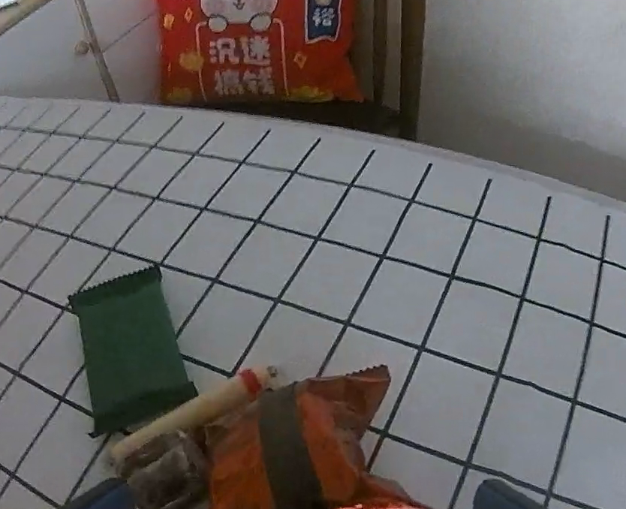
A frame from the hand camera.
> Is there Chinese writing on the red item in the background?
Yes, there is.
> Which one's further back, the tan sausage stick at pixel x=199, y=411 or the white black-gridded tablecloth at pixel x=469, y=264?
the white black-gridded tablecloth
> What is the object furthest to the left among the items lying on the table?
It is a flat green wrapped packet with crimped ends.
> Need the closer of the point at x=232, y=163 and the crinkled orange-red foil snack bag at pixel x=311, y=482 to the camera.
the crinkled orange-red foil snack bag at pixel x=311, y=482
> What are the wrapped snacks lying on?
A white tablecloth with black grid lines
